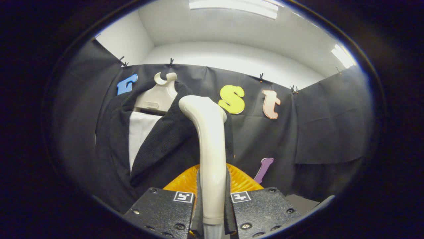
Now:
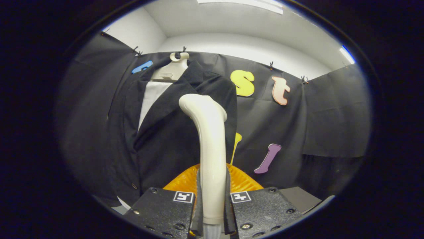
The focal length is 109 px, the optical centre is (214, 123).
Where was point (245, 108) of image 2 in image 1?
[237, 126]
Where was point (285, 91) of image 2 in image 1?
[276, 104]
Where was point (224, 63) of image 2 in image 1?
[213, 78]
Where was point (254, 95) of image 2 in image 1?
[245, 112]
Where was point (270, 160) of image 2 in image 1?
[263, 172]
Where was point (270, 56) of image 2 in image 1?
[260, 66]
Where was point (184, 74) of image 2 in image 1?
[173, 107]
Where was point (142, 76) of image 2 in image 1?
[125, 104]
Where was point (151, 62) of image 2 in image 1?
[137, 76]
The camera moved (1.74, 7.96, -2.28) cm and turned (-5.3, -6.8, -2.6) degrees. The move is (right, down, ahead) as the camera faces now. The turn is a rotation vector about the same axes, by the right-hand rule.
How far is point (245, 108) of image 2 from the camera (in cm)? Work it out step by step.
In image 1: (237, 126)
Lens distortion: small
Corrected for the turn = (237, 126) rotated by (5.3, 6.8, 2.6) degrees = (251, 117)
Disparity in y = 117 - 108 = 9 px, too small to triangulate
Estimated depth ≈ 69.4 cm
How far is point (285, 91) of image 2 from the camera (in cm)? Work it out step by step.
In image 1: (276, 104)
Lens distortion: too large to triangulate
Estimated depth ≈ 71.1 cm
